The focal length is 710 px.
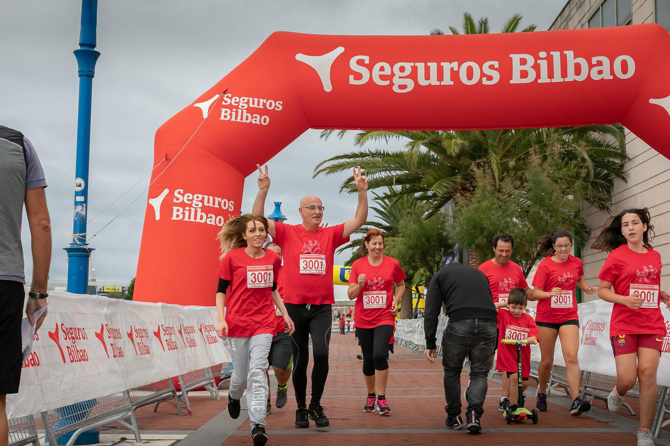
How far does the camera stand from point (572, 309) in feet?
25.0

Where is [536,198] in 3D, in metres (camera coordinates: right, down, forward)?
(5.55, -0.68, 19.55)

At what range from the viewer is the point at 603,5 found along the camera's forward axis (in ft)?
78.1

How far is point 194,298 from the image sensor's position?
33.8 ft

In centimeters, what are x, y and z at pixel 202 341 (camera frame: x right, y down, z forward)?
(-176, 157, 941)

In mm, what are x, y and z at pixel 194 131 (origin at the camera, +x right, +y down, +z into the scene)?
(-2087, -1351, 10500)

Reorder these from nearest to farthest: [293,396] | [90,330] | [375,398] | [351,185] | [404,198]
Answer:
[90,330], [375,398], [293,396], [351,185], [404,198]

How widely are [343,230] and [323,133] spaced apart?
502 inches

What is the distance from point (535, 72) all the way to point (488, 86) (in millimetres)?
720

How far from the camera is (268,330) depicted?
5.86 m

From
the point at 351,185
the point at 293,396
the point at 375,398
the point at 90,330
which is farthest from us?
the point at 351,185

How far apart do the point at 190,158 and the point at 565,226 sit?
43.7 ft

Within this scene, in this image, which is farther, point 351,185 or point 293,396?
point 351,185

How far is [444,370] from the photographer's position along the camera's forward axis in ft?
21.5

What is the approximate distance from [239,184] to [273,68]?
1.84 meters

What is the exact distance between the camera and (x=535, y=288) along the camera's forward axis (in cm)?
785

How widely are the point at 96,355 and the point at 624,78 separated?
828 centimetres

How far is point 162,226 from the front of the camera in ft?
33.7

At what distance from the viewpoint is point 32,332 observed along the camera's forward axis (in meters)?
3.43

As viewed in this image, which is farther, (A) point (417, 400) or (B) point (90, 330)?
(A) point (417, 400)

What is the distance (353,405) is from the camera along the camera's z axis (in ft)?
27.9

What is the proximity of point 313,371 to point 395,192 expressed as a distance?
16999 mm

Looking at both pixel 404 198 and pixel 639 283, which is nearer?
pixel 639 283
